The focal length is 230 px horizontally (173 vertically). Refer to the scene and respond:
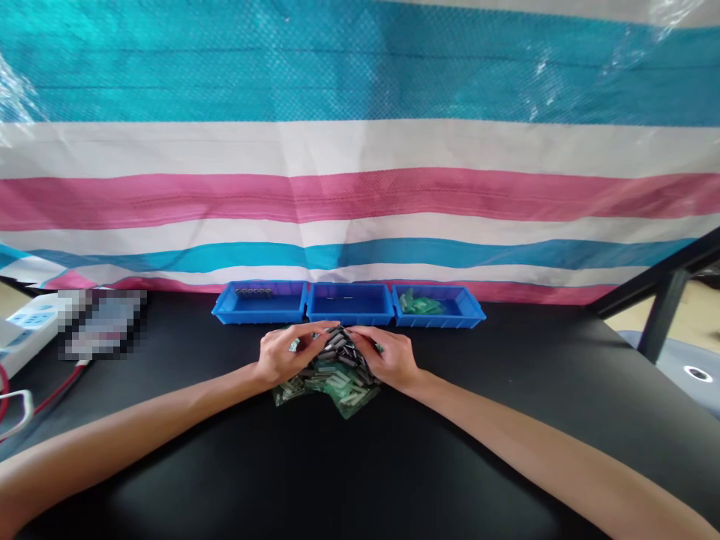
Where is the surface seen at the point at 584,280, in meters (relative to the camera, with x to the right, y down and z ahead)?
(0.422, 0.026, 0.471)

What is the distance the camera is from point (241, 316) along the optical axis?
38.8cm

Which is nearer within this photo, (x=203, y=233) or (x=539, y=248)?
(x=203, y=233)

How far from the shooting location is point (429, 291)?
0.480 m

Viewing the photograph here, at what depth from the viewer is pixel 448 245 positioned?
378 millimetres

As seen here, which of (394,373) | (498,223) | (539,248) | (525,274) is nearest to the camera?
(394,373)

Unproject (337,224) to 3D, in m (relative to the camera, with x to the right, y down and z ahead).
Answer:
(-0.031, -0.080, 0.311)

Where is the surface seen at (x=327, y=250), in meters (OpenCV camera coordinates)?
(-0.051, -0.040, 0.357)

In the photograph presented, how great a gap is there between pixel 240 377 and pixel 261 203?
290mm

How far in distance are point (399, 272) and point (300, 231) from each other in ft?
0.748

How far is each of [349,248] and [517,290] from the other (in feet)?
1.229

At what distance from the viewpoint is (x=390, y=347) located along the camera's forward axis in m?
0.294

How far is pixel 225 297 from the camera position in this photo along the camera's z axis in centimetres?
40.3

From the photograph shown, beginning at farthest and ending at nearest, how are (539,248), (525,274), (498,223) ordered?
(525,274)
(539,248)
(498,223)

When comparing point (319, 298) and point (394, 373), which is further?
point (319, 298)

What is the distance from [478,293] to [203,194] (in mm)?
530

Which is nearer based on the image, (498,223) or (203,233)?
(203,233)

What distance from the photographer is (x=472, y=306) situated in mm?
435

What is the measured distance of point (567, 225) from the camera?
1.140 ft

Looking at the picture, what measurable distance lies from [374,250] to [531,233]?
227mm

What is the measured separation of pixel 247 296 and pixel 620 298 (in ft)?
2.372

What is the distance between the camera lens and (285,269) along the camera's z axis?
45.3cm

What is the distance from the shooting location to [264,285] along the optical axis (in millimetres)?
442
